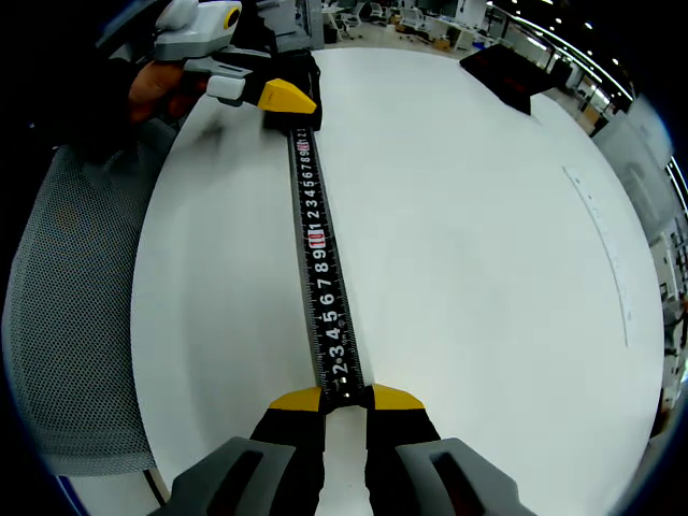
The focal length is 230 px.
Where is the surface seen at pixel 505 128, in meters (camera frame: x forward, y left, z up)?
(0.214, -0.228, 0.209)

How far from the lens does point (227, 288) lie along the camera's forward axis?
14.4cm

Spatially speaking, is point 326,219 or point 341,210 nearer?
point 326,219

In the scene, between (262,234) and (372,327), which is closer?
(372,327)

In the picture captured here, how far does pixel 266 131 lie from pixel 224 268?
0.157m

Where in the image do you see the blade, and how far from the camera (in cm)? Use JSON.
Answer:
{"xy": [319, 269], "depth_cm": 12.7}

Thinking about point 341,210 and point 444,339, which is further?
point 341,210

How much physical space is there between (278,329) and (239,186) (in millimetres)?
129

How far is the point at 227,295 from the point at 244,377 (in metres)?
0.057

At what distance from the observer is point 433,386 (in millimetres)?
123

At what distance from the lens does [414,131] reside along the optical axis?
195 mm

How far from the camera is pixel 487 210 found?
16.4cm

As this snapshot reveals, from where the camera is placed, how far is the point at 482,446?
4.14 inches

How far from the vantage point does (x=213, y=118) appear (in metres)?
0.223

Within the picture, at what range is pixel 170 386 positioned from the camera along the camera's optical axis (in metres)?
0.119

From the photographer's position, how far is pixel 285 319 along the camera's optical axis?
0.137 meters

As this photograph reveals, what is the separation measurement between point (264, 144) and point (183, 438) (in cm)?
27.2

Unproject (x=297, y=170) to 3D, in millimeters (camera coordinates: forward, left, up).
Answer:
(155, 36, 78)
